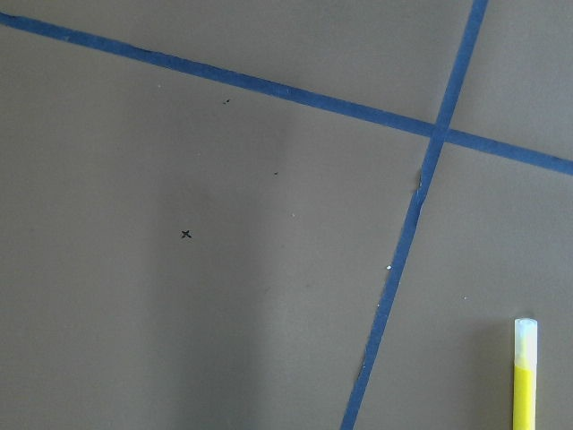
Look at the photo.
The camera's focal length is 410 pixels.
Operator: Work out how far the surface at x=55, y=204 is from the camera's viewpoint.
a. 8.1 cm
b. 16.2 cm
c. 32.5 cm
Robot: c.
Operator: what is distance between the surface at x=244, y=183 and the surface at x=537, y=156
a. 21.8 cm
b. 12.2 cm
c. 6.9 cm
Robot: a.
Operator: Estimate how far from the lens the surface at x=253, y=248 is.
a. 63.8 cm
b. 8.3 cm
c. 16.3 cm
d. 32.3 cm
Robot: d.
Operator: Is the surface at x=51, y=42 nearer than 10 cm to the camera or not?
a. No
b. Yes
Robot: a.
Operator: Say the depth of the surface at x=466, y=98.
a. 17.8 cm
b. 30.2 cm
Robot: b.
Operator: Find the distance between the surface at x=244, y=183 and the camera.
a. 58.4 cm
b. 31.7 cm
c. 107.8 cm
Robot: b.
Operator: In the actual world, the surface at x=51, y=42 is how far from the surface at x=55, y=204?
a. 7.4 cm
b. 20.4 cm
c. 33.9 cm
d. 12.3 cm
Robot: d.
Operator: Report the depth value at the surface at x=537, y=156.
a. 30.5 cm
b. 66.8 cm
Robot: a.
